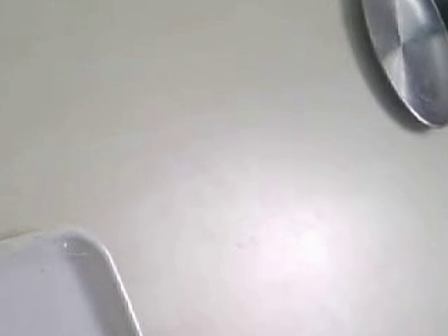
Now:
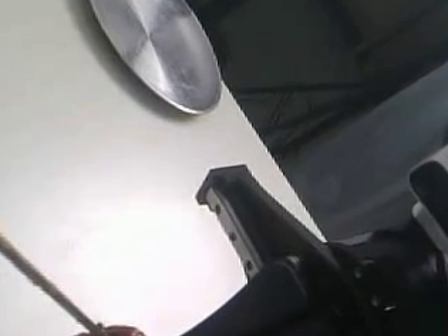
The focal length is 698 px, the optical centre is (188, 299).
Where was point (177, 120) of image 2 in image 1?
[412, 129]
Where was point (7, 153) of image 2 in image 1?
[272, 129]
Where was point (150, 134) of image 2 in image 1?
[385, 137]
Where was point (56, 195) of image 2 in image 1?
[302, 177]
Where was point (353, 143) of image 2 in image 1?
out of view
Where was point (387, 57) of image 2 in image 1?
out of view
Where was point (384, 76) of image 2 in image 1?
out of view
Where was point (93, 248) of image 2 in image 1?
[322, 232]
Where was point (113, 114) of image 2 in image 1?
[359, 112]
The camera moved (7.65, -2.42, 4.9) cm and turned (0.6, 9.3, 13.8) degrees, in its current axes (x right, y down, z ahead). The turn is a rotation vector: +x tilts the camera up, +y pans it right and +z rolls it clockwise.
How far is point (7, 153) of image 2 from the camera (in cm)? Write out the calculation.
In image 1: (272, 129)
Lens distortion: small
With the camera's turn undone = (272, 129) rotated by (-0.6, -9.3, -13.8) degrees = (117, 135)
Shift in x = 117 - 7 = 110 px
Pixels from centre = 117 - 188 = -71 px
Depth = (focal length * move right - pixels from centre * move ahead) / shift = (698 * 7.65 - (-71) * 4.9) / 110 = (5339.7 - (-347.9)) / 110 = 5687.6 / 110 = 51.7 cm
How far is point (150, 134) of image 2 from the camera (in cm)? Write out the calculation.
In image 1: (385, 137)
Lens distortion: small
With the camera's turn undone = (385, 137) rotated by (-0.6, -9.3, -13.8) degrees = (226, 121)
Shift in x = 226 - 150 = 76 px
Pixels from centre = 226 - 188 = 38 px
Depth = (focal length * move right - pixels from centre * move ahead) / shift = (698 * 7.65 - 38 * 4.9) / 76 = (5339.7 - 186.2) / 76 = 5153.5 / 76 = 67.8 cm
